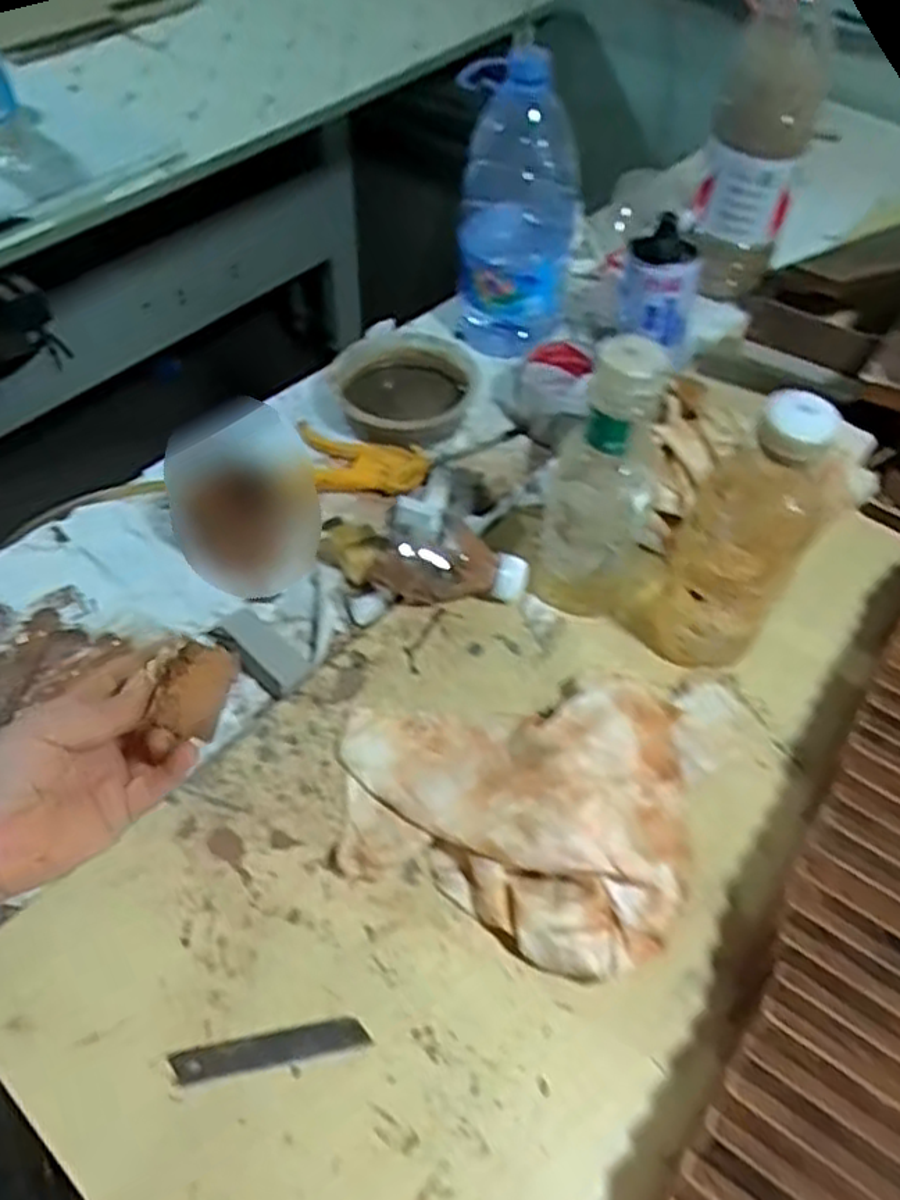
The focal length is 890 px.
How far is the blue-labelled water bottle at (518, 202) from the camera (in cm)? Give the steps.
Edge pixels: (538, 45), (498, 357)
Actual size ≈ 26.4 cm
Size in pixels = sqrt((538 - 498)^2 + (357 - 45)^2) = 315 px
Distance = focal length * actual size / size in pixels = 890 * 26.4 / 315 = 74.6 cm
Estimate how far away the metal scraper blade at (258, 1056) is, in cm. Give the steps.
Edge pixels: (171, 1071), (367, 1031)
Actual size ≈ 10.2 cm
Size in pixels = sqrt((367 - 171)^2 + (1071 - 1031)^2) = 200 px
Distance = focal length * actual size / size in pixels = 890 * 10.2 / 200 = 45.4 cm
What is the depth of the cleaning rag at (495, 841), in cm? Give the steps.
Edge pixels: (335, 850), (689, 850)
Actual size ≈ 20.0 cm
Size in pixels = 689 - 335 = 354 px
Distance = focal length * actual size / size in pixels = 890 * 20.0 / 354 = 50.3 cm
